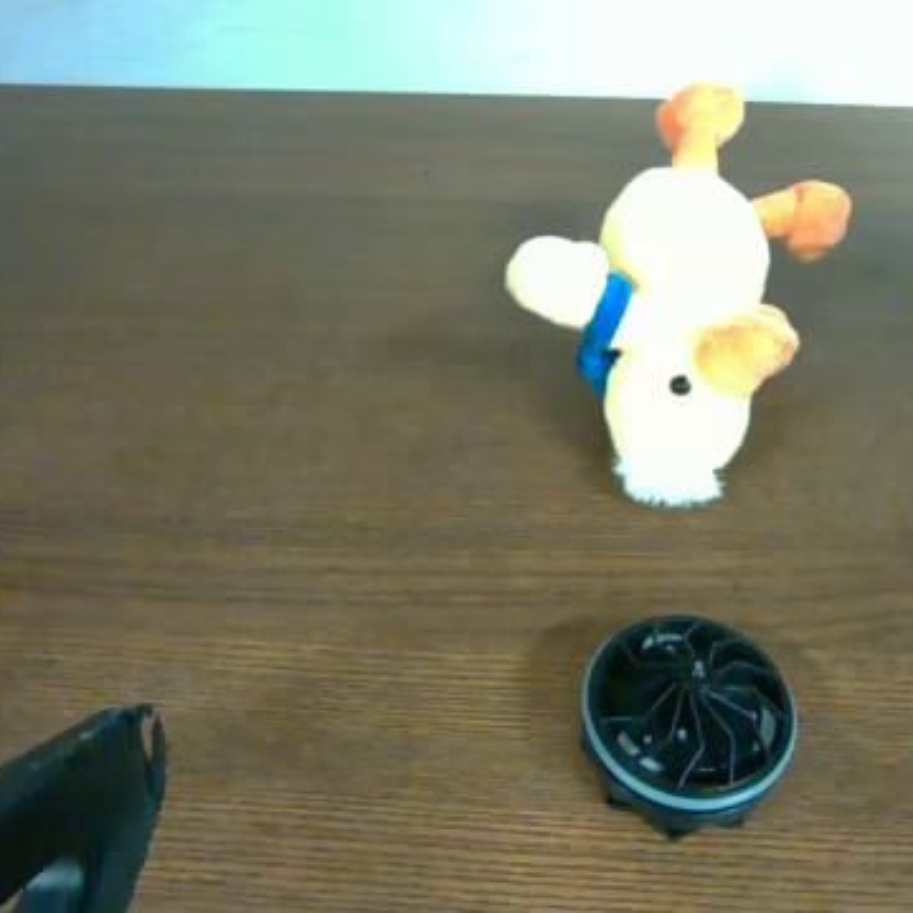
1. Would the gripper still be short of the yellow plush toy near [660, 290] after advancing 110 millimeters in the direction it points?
yes
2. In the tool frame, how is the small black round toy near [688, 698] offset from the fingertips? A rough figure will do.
It's 3 centimeters right, 7 centimeters down and 8 centimeters forward in the gripper's frame.
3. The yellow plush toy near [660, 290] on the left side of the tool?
no
